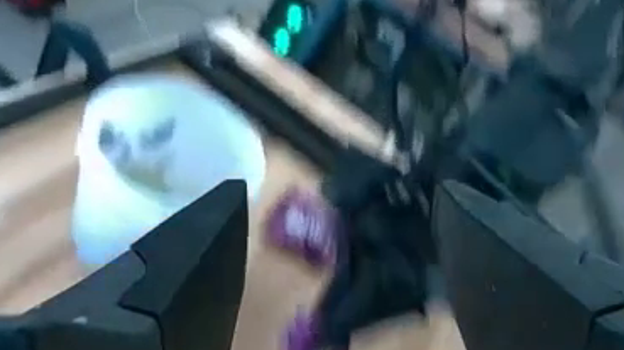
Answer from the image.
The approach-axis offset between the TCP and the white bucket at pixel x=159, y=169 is 36.8 centimetres.
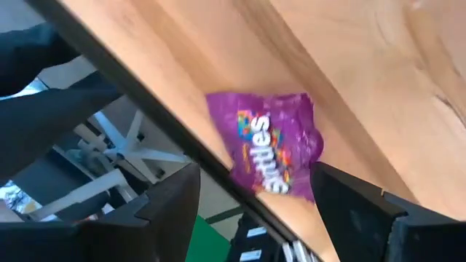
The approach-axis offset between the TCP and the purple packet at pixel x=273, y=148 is 2.9 centimetres.
